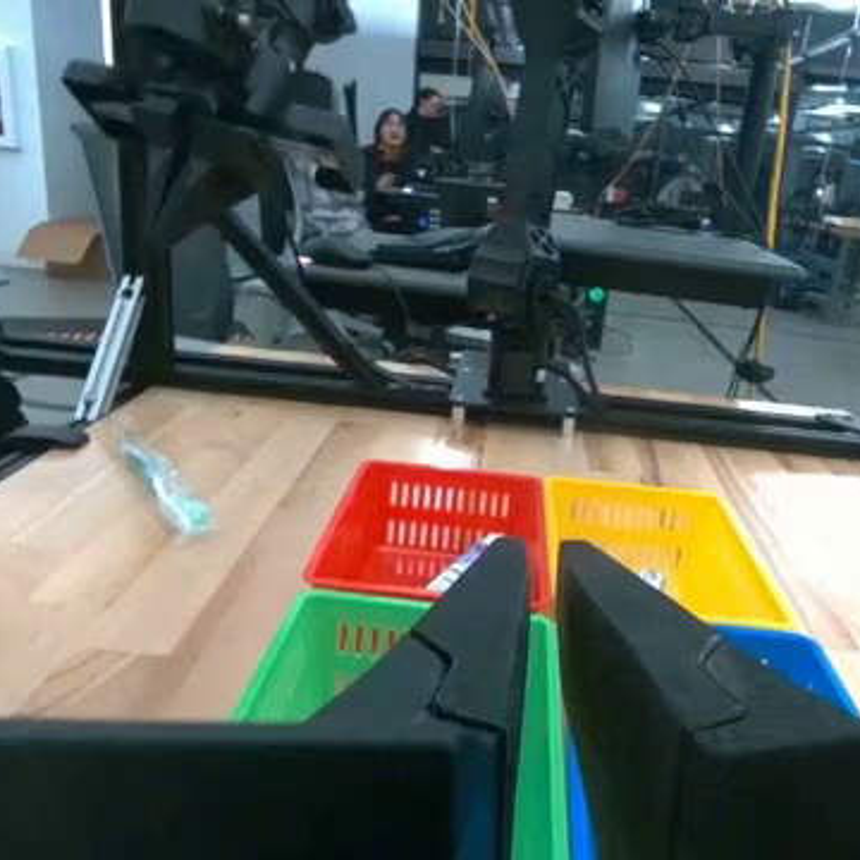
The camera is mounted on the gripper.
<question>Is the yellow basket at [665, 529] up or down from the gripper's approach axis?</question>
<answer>Down.</answer>
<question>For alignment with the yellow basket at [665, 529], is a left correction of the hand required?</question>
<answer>No.</answer>
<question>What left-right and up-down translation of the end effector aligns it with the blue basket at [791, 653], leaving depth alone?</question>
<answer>Right: 0.12 m, down: 0.15 m.</answer>
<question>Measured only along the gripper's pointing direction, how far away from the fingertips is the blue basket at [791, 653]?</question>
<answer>0.19 m.</answer>
